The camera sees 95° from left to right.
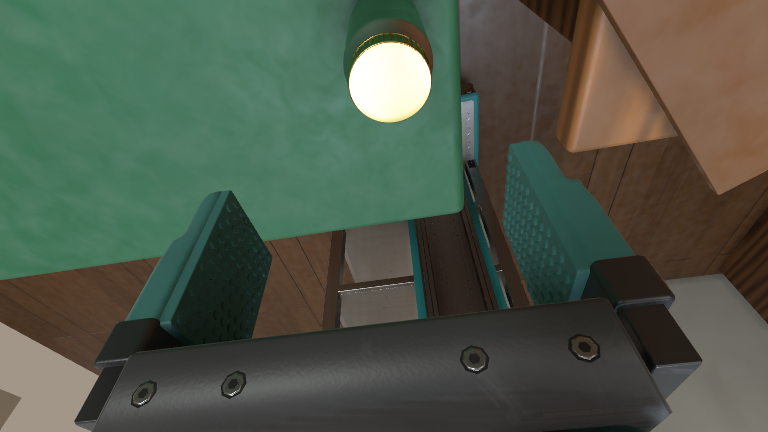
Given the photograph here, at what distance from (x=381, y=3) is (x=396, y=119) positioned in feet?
0.31

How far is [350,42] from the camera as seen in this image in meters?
0.26

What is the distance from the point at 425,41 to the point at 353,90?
0.07 meters

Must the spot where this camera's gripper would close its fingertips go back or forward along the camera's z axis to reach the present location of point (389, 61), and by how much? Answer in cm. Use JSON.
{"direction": "forward", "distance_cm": 10.5}

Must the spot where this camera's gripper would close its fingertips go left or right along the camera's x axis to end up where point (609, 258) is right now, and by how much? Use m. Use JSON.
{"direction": "right", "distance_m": 0.052}

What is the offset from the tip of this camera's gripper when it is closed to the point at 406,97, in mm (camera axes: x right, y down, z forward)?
(20, -83, 123)

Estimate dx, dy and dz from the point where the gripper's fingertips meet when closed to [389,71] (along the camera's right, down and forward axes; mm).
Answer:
(7, -96, 110)

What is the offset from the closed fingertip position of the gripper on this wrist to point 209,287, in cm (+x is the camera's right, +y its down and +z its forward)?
(-4.7, 2.4, -2.9)

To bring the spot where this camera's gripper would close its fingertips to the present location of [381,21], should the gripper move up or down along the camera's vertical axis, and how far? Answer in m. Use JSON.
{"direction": "up", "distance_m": 0.134}

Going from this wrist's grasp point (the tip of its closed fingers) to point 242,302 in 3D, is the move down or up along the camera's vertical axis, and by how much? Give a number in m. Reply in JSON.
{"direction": "down", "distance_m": 0.033}

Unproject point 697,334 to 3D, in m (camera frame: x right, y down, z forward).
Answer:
(1.673, 0.632, 1.876)

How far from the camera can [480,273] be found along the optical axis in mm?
903

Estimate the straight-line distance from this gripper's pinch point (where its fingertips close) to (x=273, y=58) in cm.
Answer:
29.6

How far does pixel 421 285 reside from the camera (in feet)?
3.10

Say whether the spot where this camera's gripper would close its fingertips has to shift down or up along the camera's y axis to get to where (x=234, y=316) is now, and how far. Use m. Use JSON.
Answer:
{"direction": "down", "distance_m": 0.036}

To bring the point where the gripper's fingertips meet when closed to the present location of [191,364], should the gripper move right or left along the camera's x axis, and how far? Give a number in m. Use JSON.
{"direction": "left", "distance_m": 0.034}

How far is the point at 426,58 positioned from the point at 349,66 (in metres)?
0.05

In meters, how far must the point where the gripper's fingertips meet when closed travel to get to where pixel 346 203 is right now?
0.37

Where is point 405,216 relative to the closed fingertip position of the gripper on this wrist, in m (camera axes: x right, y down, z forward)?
(0.035, 0.004, 0.385)

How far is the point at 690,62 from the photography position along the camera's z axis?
35.4 cm
